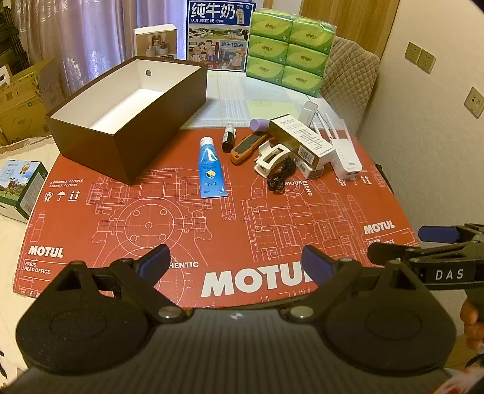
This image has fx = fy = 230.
Query: To drag the blue tube away from the white router, should I pull it rightward in the picture?
Result: no
Query: Which direction of camera yaw, right or left, would take the small white box at column 156, row 41 farther from the middle of the image?
Result: right
Query: If the white router tows the blue tube behind it, which way is the pair heading in the image, left or right?
Result: right
Query: Which way, left or right, should the small white box at column 156, row 41 be pushed, as seen from the camera, to bring it to the middle of the picture?
Result: right
